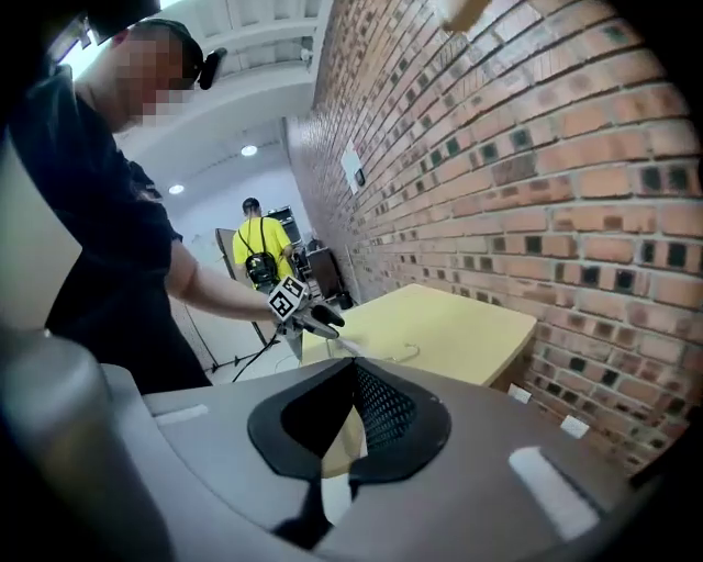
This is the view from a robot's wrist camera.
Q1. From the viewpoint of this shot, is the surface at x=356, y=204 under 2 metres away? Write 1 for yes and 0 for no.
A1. 1

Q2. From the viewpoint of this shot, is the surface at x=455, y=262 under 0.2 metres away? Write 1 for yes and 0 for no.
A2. 0

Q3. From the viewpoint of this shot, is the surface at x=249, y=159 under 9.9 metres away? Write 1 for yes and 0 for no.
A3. 1

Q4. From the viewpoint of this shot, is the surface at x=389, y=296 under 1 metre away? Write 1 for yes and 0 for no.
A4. 1

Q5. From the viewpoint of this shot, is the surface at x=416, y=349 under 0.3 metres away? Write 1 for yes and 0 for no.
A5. 0

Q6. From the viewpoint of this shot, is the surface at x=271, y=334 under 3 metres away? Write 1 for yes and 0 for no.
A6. 1

